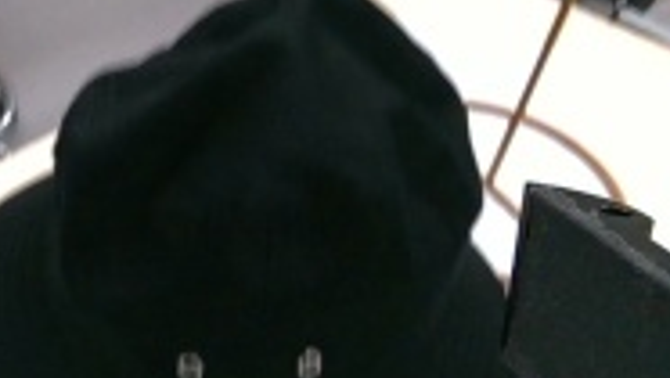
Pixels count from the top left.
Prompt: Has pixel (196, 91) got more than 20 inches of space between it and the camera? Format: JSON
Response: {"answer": false}

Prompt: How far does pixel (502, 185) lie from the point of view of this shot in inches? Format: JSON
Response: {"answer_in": 19.8}

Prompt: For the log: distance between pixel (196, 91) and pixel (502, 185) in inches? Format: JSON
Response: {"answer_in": 11.4}

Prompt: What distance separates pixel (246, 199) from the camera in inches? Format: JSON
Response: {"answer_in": 9.7}

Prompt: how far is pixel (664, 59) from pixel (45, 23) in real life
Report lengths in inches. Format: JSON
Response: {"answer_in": 52.1}

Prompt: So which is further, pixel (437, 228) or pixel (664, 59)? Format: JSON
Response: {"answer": "pixel (664, 59)"}

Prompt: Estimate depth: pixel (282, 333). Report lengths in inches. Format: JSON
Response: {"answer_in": 10.3}

